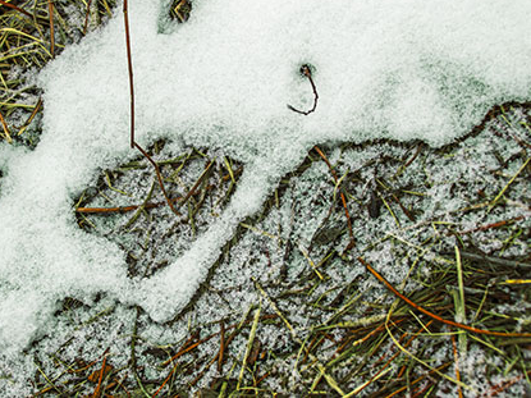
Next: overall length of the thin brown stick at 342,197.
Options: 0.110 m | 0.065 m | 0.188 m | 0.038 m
0.110 m
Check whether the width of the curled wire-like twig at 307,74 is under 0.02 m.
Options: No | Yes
No
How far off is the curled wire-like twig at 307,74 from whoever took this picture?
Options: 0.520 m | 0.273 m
0.520 m
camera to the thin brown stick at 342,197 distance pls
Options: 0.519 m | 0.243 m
0.519 m
